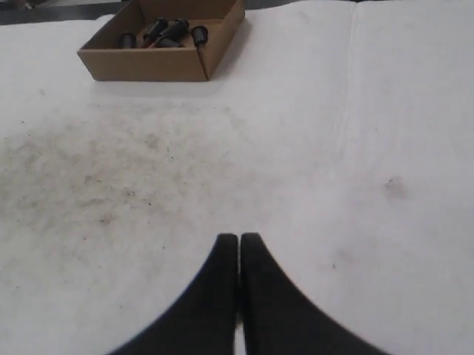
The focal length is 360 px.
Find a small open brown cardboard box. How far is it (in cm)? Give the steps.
Pixel: (141, 69)
Endpoints: (88, 41), (231, 41)
Size in the image = 231 - 88 = 143 px
True size ~ 17.1 cm
Distance from the camera = focal length * true size / size in the image = 360 * 17.1 / 143 = 43.0 cm
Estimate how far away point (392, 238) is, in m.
0.229
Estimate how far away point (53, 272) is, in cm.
25.8
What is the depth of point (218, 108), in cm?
35.6
